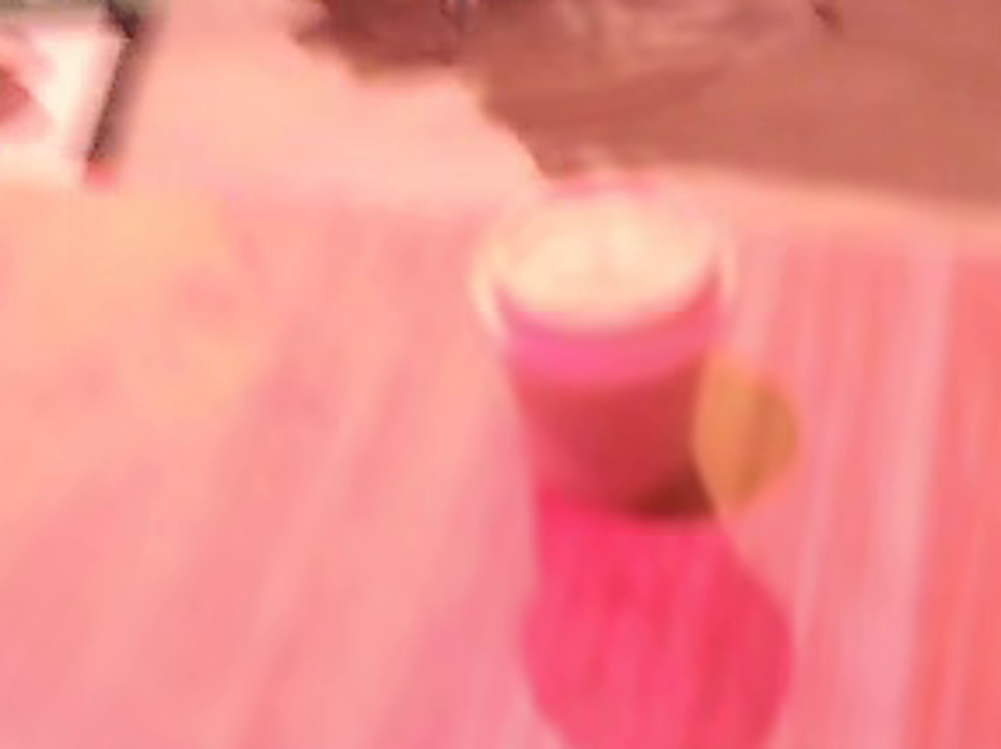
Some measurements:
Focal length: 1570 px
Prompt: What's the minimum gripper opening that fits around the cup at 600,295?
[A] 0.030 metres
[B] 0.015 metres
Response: [A]

